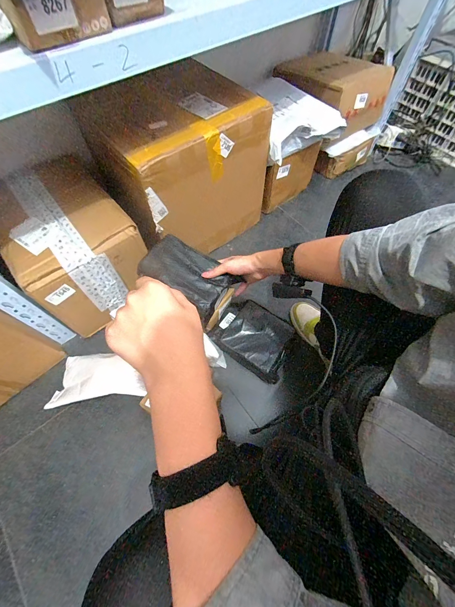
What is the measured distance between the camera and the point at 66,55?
39.5cm

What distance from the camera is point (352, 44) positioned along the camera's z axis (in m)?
1.492

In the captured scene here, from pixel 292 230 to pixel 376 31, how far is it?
1321mm

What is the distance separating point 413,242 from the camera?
12.03 inches

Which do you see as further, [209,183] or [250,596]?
[209,183]

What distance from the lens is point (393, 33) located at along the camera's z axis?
1.433 m

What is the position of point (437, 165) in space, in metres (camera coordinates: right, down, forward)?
(1.045, -0.685, 1.326)

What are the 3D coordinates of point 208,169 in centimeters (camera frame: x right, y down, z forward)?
(-5.1, -36.8, 73.3)

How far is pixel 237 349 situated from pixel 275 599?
1.970 ft

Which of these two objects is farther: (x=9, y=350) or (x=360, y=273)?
(x=9, y=350)

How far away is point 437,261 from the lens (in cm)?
28.0

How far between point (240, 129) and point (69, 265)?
547 millimetres

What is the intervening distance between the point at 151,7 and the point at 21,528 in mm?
1109

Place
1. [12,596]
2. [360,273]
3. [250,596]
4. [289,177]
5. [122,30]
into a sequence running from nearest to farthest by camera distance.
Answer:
[250,596]
[360,273]
[122,30]
[12,596]
[289,177]

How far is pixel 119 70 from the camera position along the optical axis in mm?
444

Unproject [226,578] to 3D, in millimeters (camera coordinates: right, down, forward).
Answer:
(0, 184, 178)

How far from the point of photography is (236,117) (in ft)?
2.230

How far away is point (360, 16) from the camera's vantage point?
132.0 cm

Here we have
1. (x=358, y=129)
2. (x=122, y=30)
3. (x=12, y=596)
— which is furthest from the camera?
(x=358, y=129)

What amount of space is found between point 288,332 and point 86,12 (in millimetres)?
757

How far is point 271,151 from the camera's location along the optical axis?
32.25 inches

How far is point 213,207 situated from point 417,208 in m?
1.183

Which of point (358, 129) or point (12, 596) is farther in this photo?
point (358, 129)
